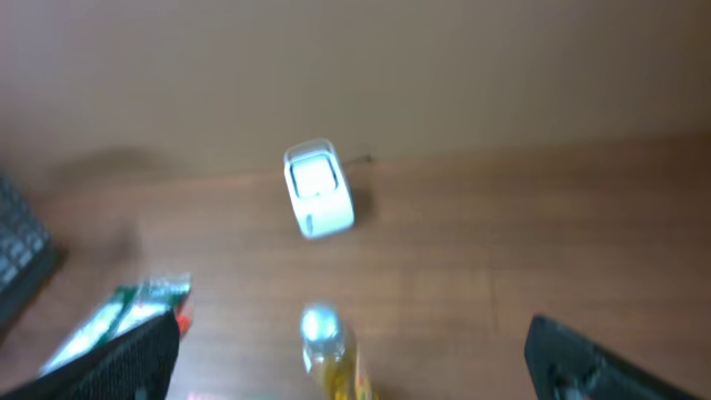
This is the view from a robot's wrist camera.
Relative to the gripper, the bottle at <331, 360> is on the left.
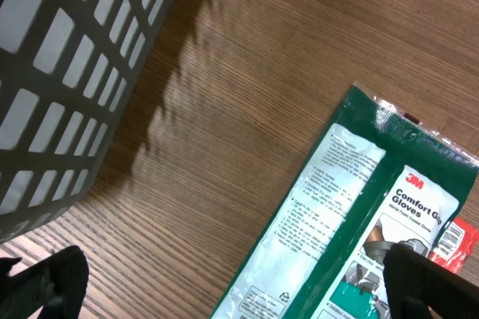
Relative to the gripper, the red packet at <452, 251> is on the right.
